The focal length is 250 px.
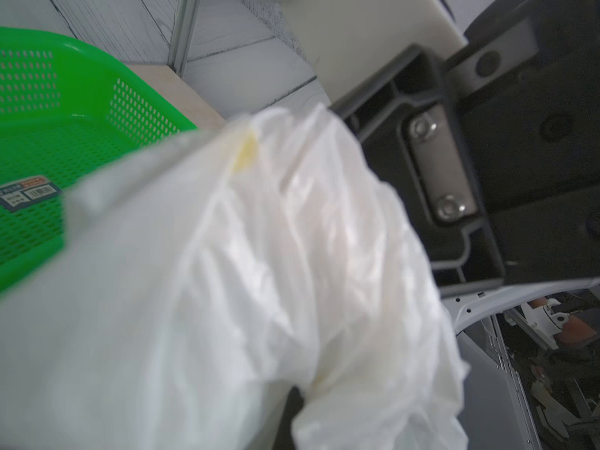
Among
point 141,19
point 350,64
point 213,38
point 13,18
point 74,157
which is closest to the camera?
point 350,64

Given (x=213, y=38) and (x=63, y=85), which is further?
(x=213, y=38)

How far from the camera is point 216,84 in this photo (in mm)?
675

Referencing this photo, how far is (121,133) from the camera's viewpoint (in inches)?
16.36

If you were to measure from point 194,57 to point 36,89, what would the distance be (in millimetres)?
390

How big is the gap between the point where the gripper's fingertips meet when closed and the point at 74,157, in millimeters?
439

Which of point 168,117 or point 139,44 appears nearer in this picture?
point 168,117

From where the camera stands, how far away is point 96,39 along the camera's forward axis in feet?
1.685

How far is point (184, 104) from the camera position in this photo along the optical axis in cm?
59.4

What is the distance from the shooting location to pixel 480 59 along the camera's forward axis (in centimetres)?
7.0

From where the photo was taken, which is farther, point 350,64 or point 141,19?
point 141,19

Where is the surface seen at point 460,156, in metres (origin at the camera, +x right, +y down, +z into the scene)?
(0.040, -0.016, 0.063)

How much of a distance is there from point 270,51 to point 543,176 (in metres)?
0.686

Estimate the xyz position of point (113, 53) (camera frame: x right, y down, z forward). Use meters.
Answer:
(-0.391, -0.335, 0.553)

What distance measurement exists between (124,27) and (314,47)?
0.661 metres

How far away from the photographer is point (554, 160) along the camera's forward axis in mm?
60

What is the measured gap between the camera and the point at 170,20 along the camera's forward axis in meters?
0.622

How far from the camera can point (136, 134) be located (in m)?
0.413

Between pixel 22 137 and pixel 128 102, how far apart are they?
13.4cm

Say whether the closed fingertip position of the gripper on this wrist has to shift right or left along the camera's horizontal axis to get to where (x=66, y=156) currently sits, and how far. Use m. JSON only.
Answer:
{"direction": "left", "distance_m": 0.322}

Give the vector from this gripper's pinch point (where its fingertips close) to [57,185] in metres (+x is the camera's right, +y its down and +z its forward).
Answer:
(-0.308, -0.101, 0.232)

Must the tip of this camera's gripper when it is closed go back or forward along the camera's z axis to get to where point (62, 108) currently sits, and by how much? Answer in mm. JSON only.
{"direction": "forward", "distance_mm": 294}

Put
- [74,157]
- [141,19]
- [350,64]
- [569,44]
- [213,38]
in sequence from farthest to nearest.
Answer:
1. [213,38]
2. [141,19]
3. [74,157]
4. [350,64]
5. [569,44]

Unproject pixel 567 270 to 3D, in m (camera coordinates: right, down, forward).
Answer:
(0.066, 0.010, 0.060)

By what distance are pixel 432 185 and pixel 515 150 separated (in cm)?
2.1

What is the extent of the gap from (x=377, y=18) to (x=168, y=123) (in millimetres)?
392

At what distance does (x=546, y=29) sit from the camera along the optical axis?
0.203 ft
